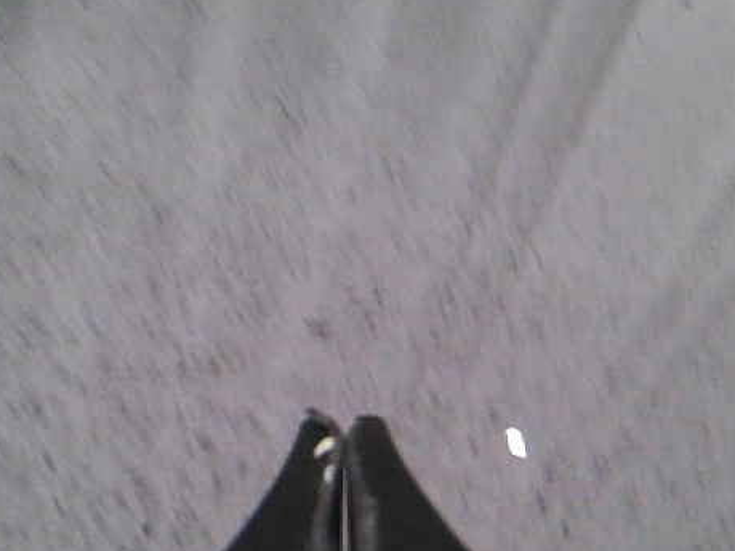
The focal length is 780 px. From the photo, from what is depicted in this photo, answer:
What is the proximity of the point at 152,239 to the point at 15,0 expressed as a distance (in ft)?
0.54

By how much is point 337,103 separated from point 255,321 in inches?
4.97

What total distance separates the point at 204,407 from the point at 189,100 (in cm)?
13.9

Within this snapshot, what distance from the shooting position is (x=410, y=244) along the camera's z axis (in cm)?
24.2

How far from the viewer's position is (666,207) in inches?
11.54

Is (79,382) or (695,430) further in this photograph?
(695,430)

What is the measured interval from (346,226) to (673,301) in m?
0.10

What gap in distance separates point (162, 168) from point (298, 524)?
0.584 feet

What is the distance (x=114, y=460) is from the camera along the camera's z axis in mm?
163

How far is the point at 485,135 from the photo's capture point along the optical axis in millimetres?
308

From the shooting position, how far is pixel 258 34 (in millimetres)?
335

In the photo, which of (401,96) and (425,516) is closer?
(425,516)

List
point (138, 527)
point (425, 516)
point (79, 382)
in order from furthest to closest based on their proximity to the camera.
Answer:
point (79, 382) > point (138, 527) > point (425, 516)

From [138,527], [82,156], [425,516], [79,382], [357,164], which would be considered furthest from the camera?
[357,164]

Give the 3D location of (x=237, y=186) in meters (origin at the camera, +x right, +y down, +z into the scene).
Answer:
(-0.040, -0.028, 0.243)

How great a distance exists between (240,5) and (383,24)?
6.8 centimetres

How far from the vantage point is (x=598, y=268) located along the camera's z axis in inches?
9.98

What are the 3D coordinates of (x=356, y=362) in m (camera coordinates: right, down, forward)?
(-0.003, 0.022, 0.198)

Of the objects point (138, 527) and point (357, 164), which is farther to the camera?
point (357, 164)

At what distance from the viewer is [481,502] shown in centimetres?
17.4

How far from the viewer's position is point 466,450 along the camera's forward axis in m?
0.18

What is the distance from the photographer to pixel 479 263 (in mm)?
242

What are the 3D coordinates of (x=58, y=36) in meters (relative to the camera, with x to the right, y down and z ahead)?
(-0.119, -0.092, 0.298)
